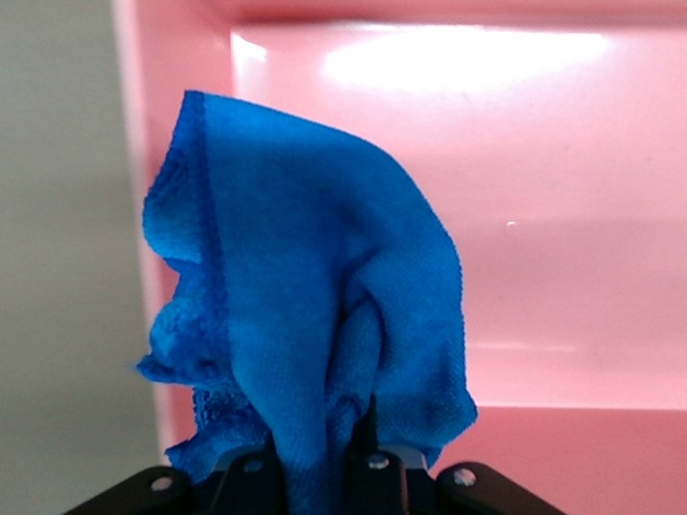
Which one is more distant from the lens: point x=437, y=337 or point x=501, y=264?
I think point x=501, y=264.
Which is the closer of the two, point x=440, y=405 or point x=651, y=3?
Point x=440, y=405 is closer.
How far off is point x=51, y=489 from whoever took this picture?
35.4 cm.
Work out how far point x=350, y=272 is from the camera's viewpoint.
Close to 15.0 cm.
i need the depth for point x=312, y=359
The camera is 14.2 cm from point x=312, y=359.
